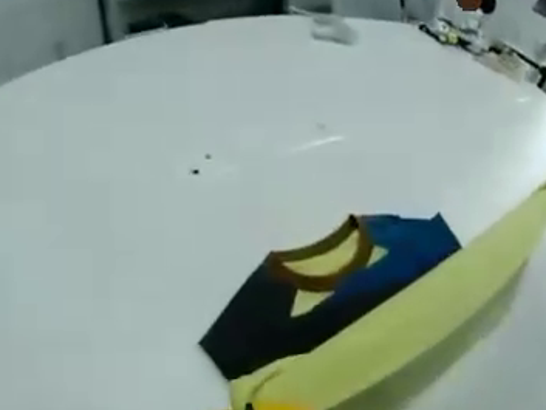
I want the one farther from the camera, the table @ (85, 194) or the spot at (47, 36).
The spot at (47, 36) is farther.

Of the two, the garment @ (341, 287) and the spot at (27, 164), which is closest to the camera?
the garment @ (341, 287)

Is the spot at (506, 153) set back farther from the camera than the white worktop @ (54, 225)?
yes

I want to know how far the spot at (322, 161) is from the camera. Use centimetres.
The depth is 47.2 cm.

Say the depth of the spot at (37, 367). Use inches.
Estimated at 9.1 in.

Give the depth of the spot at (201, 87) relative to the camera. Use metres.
0.580 m, roughly.

